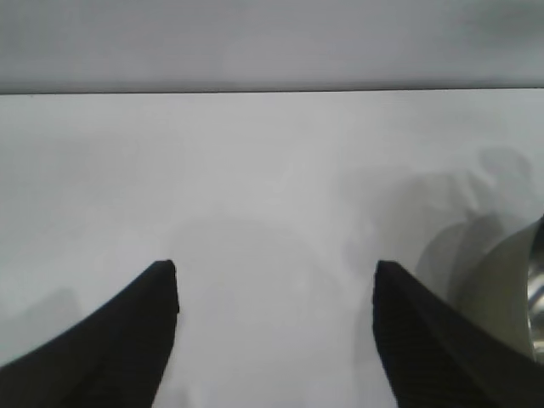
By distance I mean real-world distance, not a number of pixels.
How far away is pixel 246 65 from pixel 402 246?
0.194m

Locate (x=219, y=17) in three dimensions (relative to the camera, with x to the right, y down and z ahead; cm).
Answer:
(-4.2, -10.9, 27.5)

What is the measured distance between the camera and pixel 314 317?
11.41 inches

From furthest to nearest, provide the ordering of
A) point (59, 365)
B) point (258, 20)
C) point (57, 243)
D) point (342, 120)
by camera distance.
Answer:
point (342, 120) > point (258, 20) > point (57, 243) > point (59, 365)

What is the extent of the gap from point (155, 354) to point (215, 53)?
24.6cm

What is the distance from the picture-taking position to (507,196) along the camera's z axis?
46.3 centimetres

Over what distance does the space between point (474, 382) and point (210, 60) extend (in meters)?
0.285

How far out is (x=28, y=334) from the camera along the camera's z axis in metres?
0.206

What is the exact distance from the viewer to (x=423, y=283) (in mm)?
352

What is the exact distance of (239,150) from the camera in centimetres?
31.2

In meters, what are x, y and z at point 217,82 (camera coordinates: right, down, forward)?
(-0.053, -0.082, 0.334)

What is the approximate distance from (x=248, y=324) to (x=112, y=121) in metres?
0.155

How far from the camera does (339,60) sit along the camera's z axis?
0.370 m

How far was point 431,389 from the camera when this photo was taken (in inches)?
3.23

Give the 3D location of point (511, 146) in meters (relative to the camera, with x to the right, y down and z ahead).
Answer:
(0.270, -0.047, 0.510)

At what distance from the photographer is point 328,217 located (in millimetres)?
330

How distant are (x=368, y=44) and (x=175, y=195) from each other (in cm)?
21.0

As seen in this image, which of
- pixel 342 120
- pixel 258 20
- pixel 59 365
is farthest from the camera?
pixel 342 120

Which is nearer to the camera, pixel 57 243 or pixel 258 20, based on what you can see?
pixel 57 243

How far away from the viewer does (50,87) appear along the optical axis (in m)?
0.276

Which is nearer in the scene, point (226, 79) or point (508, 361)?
point (508, 361)

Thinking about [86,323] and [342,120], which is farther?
[342,120]

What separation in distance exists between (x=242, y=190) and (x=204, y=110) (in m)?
0.067
